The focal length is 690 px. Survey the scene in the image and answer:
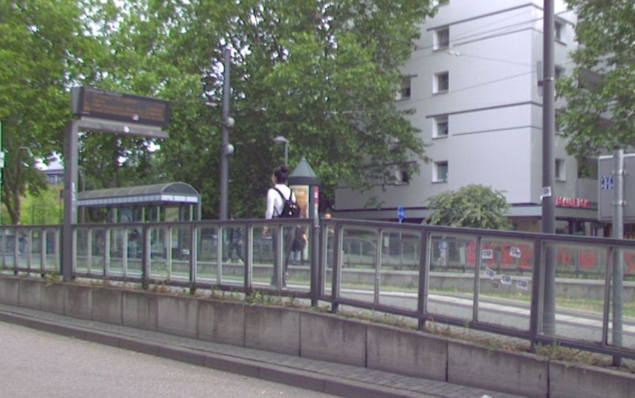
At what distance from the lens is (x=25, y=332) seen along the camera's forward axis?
439 inches

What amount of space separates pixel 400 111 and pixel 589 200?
13.5 m

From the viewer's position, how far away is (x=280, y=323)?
7514 millimetres

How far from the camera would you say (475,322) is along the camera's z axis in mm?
5714

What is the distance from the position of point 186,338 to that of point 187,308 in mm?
364

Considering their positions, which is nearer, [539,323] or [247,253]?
[539,323]

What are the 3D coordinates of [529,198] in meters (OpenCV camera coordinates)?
(12.09, -0.07, 38.00)

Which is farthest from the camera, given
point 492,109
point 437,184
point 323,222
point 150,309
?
point 437,184

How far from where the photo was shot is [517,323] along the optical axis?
20.3 ft

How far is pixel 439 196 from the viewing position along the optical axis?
1385 inches

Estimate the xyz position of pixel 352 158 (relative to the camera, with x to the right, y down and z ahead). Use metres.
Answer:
(2.04, -2.25, 39.11)

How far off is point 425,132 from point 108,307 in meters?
35.4

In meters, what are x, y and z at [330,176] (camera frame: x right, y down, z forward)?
(0.79, -1.14, 36.90)

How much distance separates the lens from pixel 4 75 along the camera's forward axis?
41331 millimetres

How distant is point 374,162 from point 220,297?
104 feet

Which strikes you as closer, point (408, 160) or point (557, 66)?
point (557, 66)

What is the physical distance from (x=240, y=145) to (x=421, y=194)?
11.9 m

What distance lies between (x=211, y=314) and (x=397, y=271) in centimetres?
1344

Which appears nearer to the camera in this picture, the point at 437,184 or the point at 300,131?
the point at 300,131

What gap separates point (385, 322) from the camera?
6.50m

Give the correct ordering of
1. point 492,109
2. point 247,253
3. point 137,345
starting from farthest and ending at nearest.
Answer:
1. point 492,109
2. point 137,345
3. point 247,253

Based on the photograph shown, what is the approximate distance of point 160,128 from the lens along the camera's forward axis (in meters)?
13.3

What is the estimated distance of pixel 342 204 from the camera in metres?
49.8
